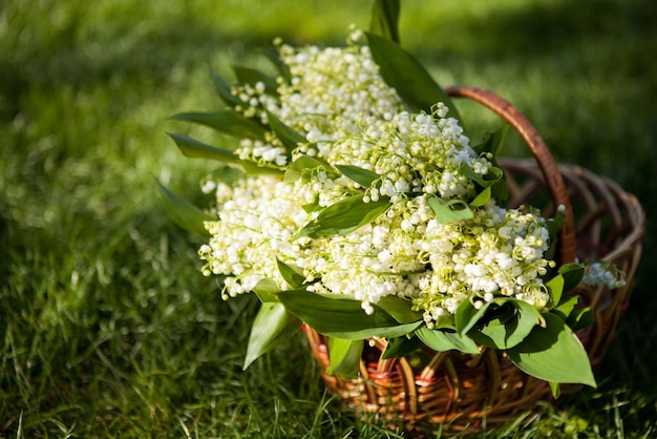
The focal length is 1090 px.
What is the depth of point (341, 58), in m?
1.032
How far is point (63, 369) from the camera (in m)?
1.093
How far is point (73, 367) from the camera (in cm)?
110.1
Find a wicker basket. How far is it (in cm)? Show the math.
Location: (491, 371)
Endpoints: (403, 424), (608, 182)
Size in the image = √((608 − 403)² + (424 − 182)²) = 317 px
Real size ≈ 28.6 cm
Distance = focal length × real size / size in the image = 1090 × 28.6 / 317 = 98.3 cm
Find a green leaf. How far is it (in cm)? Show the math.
Location: (342, 316)
Endpoints: (278, 299), (411, 331)
Size in the image = √((411 − 278)² + (331 − 299)²) = 137 px
Real size ≈ 10.9 cm
Distance = focal length × real size / size in the image = 1090 × 10.9 / 137 = 86.7 cm
